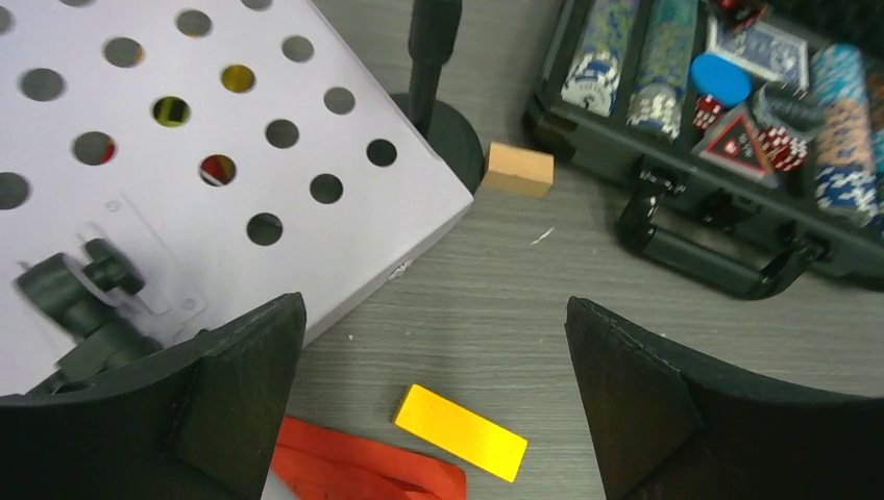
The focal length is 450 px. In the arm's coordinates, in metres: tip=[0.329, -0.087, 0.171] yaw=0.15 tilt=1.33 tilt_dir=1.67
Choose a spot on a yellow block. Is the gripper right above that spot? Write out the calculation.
Yellow block: pixel (431, 417)
Going straight down, the gripper lands at: (389, 383)
Offset right in the image ≈ 0.022 m
Offset up in the image ≈ -0.023 m
Image right, in the arm's axes = (cos(yaw), sin(yaw)) = (cos(0.15), sin(0.15)) = (0.989, 0.149)
Image up, in the arm's axes = (-sin(yaw), cos(yaw)) = (-0.149, 0.989)
Move = offset right × image right + offset up × image up = 0.022 × (0.989, 0.149) + (-0.023) × (-0.149, 0.989) = (0.025, -0.019) m
Goal = tip + move = (0.329, -0.087) + (0.025, -0.019) = (0.354, -0.106) m
Length of the move = √(0.025² + (-0.019)²) = 0.031 m
Lined up (within 0.02 m)? 0.031 ≥ 0.02, so no
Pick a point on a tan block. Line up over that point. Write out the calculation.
Tan block: pixel (520, 167)
Going straight down, the gripper lands at: (389, 383)
Offset right in the image ≈ 0.087 m
Offset up in the image ≈ 0.153 m
Image right, in the arm's axes = (cos(yaw), sin(yaw)) = (cos(0.15), sin(0.15)) = (0.989, 0.149)
Image up, in the arm's axes = (-sin(yaw), cos(yaw)) = (-0.149, 0.989)
Move = offset right × image right + offset up × image up = 0.087 × (0.989, 0.149) + 0.153 × (-0.149, 0.989) = (0.063, 0.164) m
Goal = tip + move = (0.329, -0.087) + (0.063, 0.164) = (0.392, 0.077) m
Length of the move = √(0.063² + 0.164²) = 0.176 m
Lined up already (within 0.02 m)? 0.176 ≥ 0.02, so no
